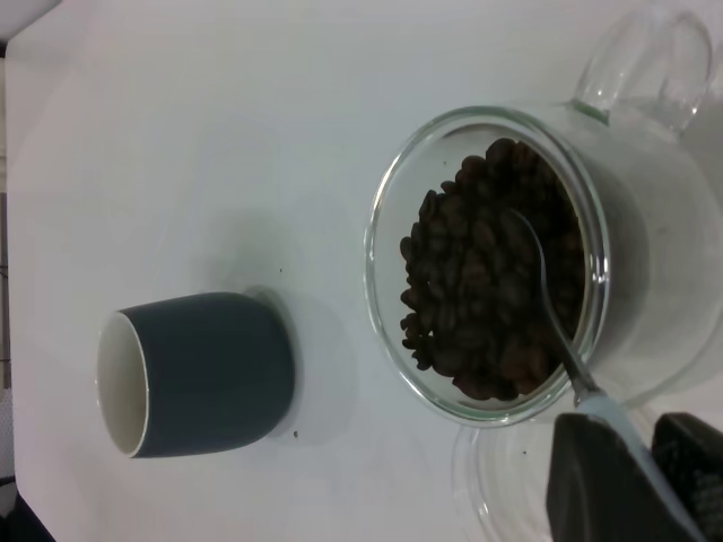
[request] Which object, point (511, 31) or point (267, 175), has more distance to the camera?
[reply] Point (267, 175).
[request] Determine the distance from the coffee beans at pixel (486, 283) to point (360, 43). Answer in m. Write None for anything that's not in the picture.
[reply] Around 0.188 m.
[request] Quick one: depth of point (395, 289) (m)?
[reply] Around 0.220 m.
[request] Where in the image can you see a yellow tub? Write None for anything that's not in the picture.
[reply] None
